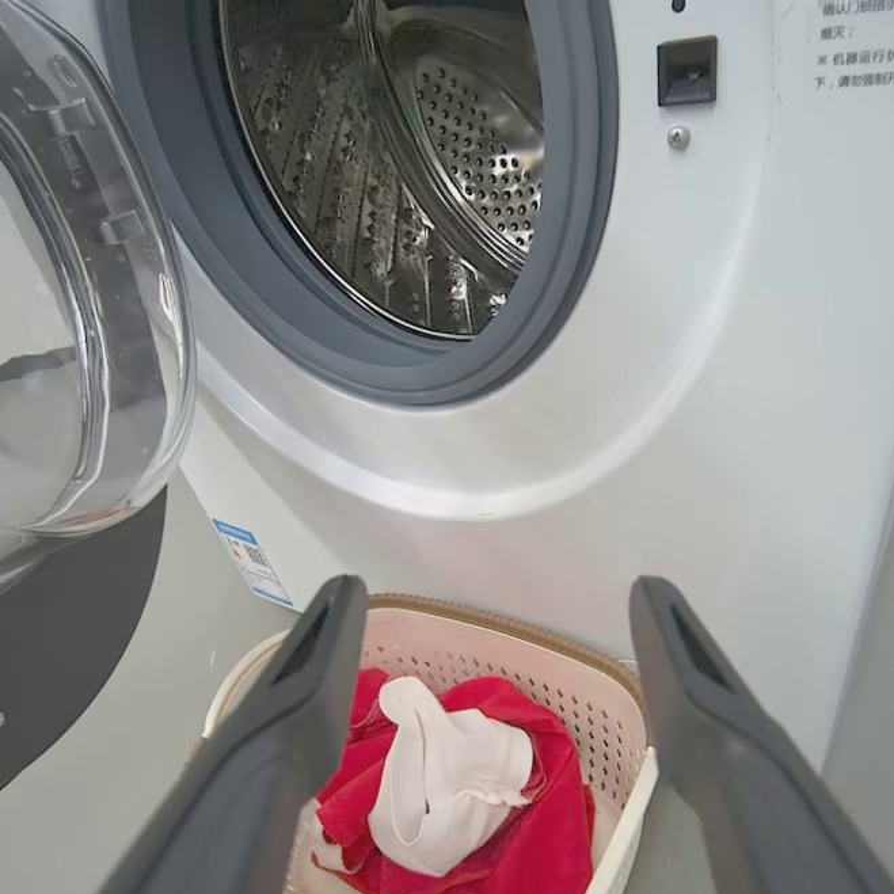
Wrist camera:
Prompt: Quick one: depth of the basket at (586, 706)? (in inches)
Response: approx. 19.6 inches

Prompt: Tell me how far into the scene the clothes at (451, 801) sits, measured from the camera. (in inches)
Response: approx. 16.9 inches

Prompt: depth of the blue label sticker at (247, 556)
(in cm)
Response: approx. 72.9 centimeters

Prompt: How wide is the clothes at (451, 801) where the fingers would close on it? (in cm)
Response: approx. 9.4 centimeters

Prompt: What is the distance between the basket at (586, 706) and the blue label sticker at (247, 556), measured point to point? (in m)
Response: approx. 0.418 meters

